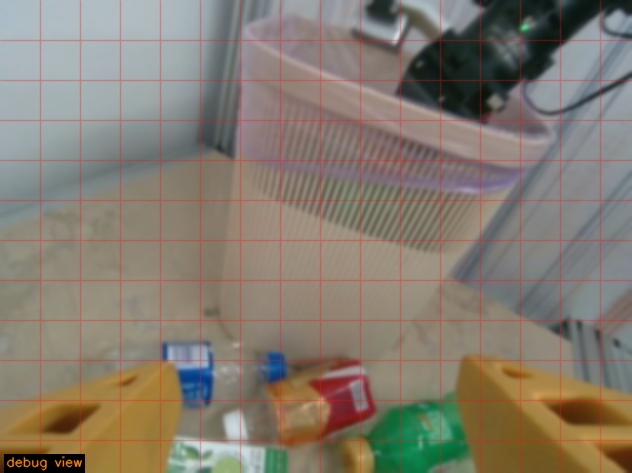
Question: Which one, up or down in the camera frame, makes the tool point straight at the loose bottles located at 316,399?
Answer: Down

